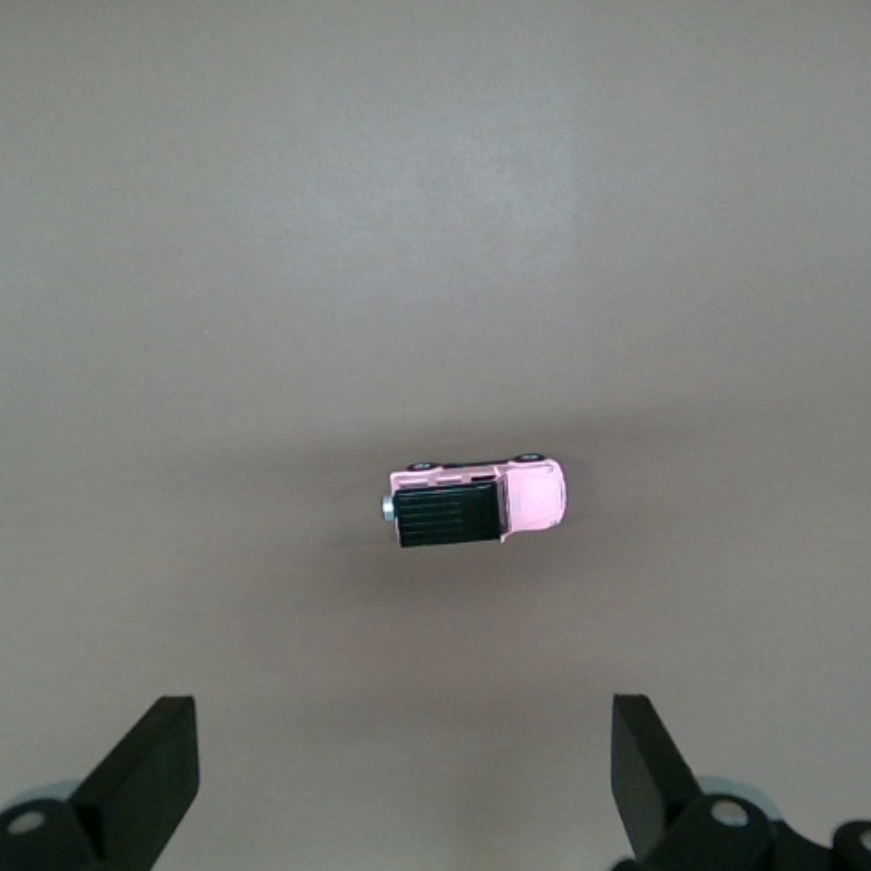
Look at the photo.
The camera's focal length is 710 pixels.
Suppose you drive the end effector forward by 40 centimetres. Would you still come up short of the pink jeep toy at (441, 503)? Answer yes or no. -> no
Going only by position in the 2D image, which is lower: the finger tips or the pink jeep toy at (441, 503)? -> the finger tips
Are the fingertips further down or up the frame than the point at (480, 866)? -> up
